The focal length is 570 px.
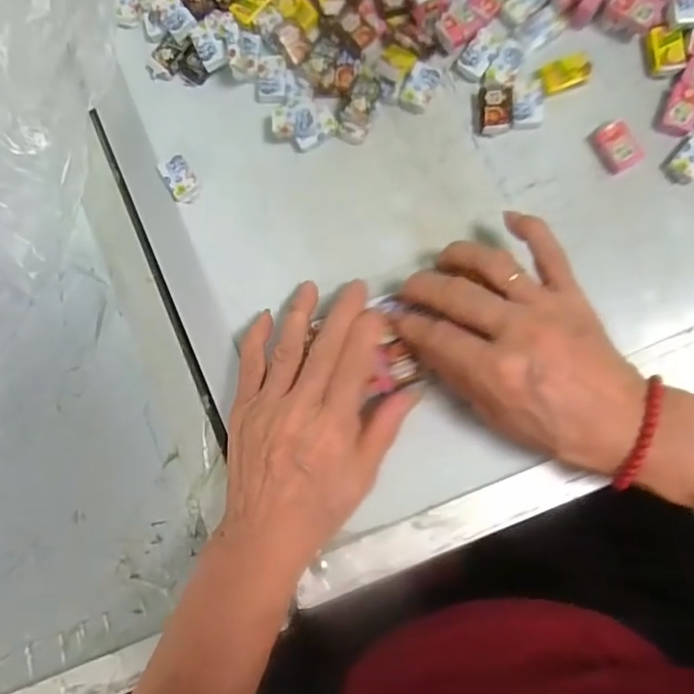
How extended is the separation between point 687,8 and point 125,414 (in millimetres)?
397

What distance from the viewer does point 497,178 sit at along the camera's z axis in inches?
13.12

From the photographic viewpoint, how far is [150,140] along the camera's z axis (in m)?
0.357

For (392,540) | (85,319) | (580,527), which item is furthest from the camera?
(580,527)

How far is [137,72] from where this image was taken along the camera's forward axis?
0.358 metres

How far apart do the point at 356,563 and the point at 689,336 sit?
0.224m

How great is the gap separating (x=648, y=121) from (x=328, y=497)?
0.275 metres

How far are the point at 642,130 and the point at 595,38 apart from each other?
0.207ft

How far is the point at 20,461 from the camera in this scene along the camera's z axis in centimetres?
35.5

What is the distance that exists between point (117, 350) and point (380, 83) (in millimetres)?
226

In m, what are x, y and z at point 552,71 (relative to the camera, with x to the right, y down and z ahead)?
(0.118, -0.159, 0.328)

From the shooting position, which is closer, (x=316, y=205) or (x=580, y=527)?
(x=316, y=205)

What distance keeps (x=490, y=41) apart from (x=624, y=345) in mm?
192

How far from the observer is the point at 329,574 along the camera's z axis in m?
0.323

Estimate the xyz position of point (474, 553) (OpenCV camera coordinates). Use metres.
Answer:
(0.100, 0.163, 0.449)

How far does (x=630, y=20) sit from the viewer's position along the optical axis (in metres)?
0.319

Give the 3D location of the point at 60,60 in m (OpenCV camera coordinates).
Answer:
(-0.168, -0.168, 0.334)

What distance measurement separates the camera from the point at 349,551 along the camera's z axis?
0.324 m

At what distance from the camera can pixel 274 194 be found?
1.130ft

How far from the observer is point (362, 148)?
13.44 inches

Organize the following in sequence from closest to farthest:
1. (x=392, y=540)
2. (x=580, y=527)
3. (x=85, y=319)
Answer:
(x=392, y=540) < (x=85, y=319) < (x=580, y=527)

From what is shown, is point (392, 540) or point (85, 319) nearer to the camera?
point (392, 540)

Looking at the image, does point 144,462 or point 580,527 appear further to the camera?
point 580,527
